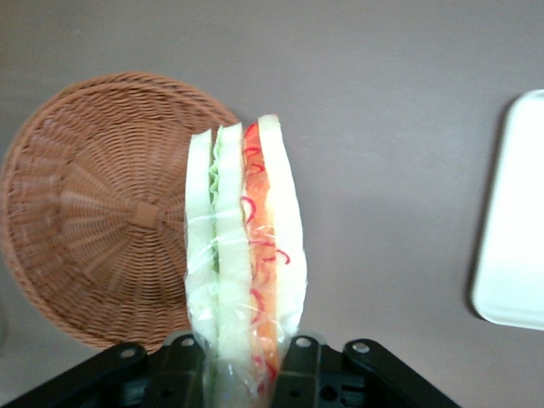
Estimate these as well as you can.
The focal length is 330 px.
I want to know how far the tray at <516, 220> is from the camera.
A. 22.0 cm
B. 37.8 cm
Answer: B
If I'm looking through this camera, how far away is pixel <493, 356>?
A. 39.6 cm
B. 9.4 cm
C. 19.3 cm
D. 81.5 cm
Answer: A
The wrapped sandwich at <244, 247> is less than 7.3 cm from camera, true?
A. Yes
B. No
Answer: B
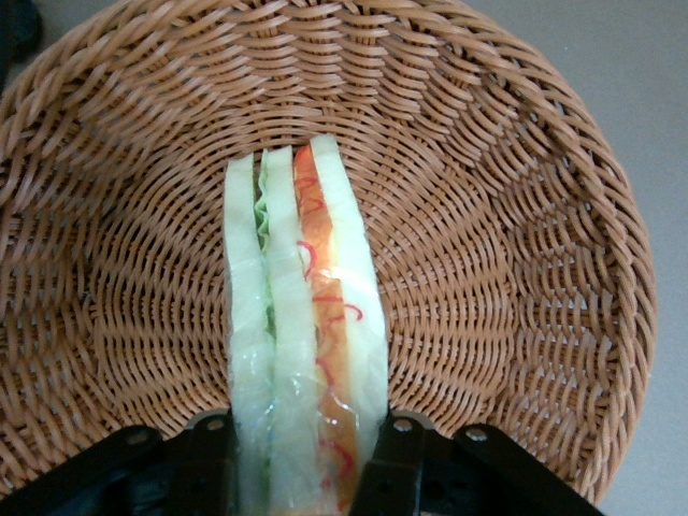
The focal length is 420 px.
I want to know how far the basket at <516, 270> is from the camera.
A. 10.5 cm
B. 20.9 cm
C. 5.3 cm
Answer: B
If I'm looking through this camera, how far away is the sandwich at <306, 302>?
A. 13.6 cm
B. 8.3 cm
C. 36.0 cm
D. 22.1 cm
Answer: A
Pixel <598, 287> is less than 10 cm from camera, true?
A. Yes
B. No
Answer: B
